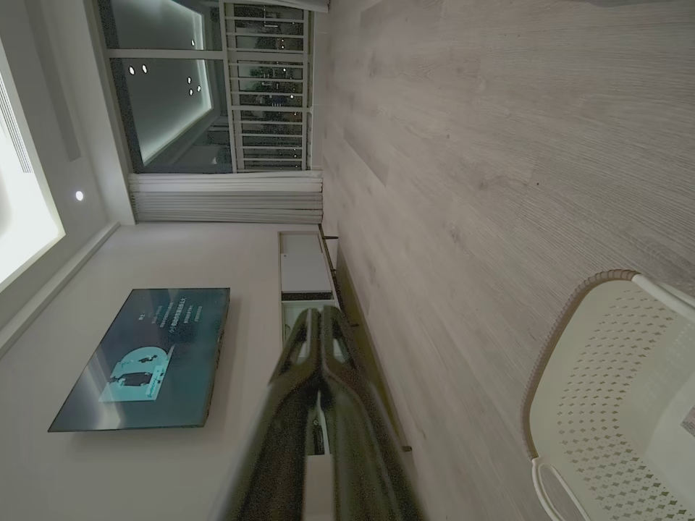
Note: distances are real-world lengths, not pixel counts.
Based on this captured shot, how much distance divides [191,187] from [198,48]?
1.553m

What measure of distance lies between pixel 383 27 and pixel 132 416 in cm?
222.6

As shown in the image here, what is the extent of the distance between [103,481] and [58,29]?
13.469ft

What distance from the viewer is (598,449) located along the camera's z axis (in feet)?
1.672

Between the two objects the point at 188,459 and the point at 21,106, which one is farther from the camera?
the point at 21,106

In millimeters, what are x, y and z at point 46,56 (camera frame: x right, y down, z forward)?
(-2965, -2021, 3228)

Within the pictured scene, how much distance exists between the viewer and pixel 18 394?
1829mm

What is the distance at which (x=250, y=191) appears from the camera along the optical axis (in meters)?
3.935

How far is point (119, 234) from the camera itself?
12.242ft

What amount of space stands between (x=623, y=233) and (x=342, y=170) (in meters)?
2.434

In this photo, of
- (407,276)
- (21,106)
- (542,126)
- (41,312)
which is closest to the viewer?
(542,126)

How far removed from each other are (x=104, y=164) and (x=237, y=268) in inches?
84.58

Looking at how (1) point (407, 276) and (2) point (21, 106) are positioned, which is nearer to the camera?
(1) point (407, 276)

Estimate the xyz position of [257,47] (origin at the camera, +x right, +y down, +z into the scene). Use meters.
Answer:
(-0.986, -2.336, 3.846)

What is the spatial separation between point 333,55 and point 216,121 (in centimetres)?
179.2

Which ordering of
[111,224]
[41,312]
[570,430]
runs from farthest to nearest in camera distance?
[111,224] > [41,312] > [570,430]

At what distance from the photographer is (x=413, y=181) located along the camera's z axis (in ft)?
4.525

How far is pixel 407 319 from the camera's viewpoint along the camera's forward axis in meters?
1.471

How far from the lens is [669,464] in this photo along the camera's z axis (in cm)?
47.0

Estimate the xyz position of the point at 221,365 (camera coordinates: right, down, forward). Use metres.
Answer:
(-0.763, 0.634, 2.120)

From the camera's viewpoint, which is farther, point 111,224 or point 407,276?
point 111,224

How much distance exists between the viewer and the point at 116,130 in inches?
148.99

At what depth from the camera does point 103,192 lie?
152.88 inches
